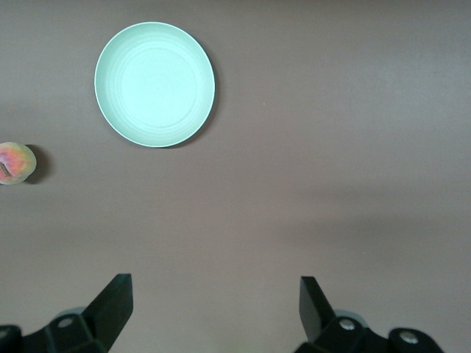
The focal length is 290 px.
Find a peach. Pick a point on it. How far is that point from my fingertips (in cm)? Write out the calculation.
Where the fingertips would meet: pixel (218, 281), depth: about 16.4 cm
Peach: pixel (17, 157), depth: about 53.0 cm
Ahead = object depth - fingertip depth = 53.0 - 16.4 = 36.6 cm
Right of the fingertips: about -40.3 cm
Down from the fingertips: about -9.7 cm
Total distance = sqrt(ahead^2 + right^2 + down^2) = sqrt(36.6^2 + (-40.3)^2 + (-9.7)^2) = 55.3 cm
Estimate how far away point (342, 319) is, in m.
0.107
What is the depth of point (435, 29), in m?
0.528
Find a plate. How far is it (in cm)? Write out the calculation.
Position in the image: (154, 75)
Opposite edges: (154, 22), (154, 146)
Apparent size = 146 - 22 = 124 px
Actual size: about 22.7 cm
Distance = focal length * actual size / apparent size = 290 * 22.7 / 124 = 53.1 cm
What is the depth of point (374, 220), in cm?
59.3
